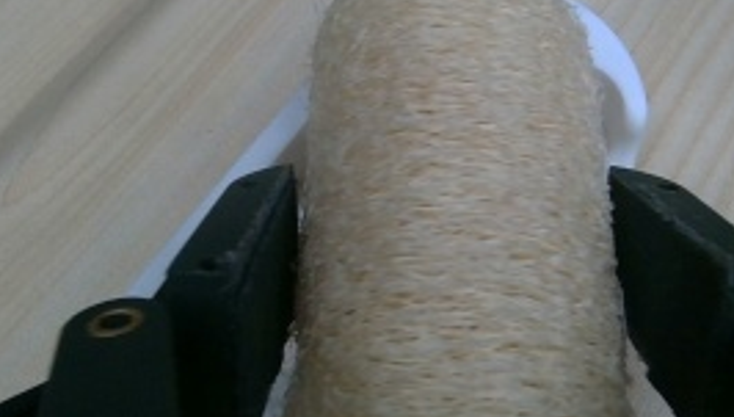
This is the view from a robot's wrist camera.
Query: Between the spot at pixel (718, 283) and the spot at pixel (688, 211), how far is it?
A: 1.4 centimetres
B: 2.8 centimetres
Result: A
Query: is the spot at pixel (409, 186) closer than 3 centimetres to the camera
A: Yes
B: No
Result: B
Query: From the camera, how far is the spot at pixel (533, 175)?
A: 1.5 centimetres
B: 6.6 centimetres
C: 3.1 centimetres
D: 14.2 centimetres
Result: B
